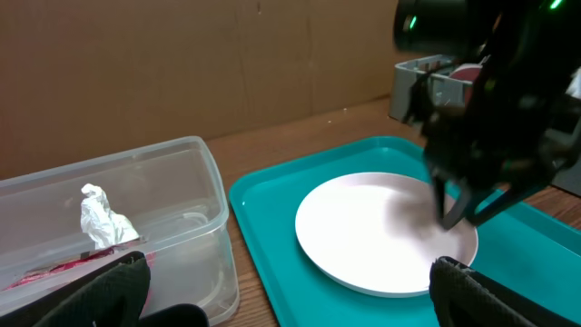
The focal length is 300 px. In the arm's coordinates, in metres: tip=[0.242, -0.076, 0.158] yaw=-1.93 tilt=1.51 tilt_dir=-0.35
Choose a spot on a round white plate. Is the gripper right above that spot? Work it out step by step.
Round white plate: at (364, 237)
Spot straight below the gripper: below the picture
Error right in the picture: about 0.067 m
Error up in the picture: about 0.177 m
Picture right, in the arm's axes = (cos(yaw), sin(yaw)) = (cos(-1.93), sin(-1.93)) = (-0.352, -0.936)
Picture up, in the arm's axes = (-sin(yaw), cos(yaw)) = (0.936, -0.352)
Move = error right * picture right + error up * picture up = 0.067 * (-0.352, -0.936) + 0.177 * (0.936, -0.352) = (0.142, -0.125) m
Target = tip + move = (0.242, -0.076) + (0.142, -0.125) = (0.384, -0.201) m
Length of the move = sqrt(0.142^2 + (-0.125)^2) = 0.189 m
Lined up (within 0.02 m)? 0.189 >= 0.02, so no
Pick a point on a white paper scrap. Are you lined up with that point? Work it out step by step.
White paper scrap: at (103, 218)
Spot straight below the gripper: below the picture
Error right in the picture: about -0.185 m
Error up in the picture: about 0.148 m
Picture right, in the arm's axes = (cos(yaw), sin(yaw)) = (cos(-1.93), sin(-1.93)) = (-0.352, -0.936)
Picture up, in the arm's axes = (-sin(yaw), cos(yaw)) = (0.936, -0.352)
Move = error right * picture right + error up * picture up = -0.185 * (-0.352, -0.936) + 0.148 * (0.936, -0.352) = (0.204, 0.121) m
Target = tip + move = (0.242, -0.076) + (0.204, 0.121) = (0.446, 0.045) m
Length of the move = sqrt(0.204^2 + 0.121^2) = 0.237 m
Lined up (within 0.02 m)? 0.237 >= 0.02, so no
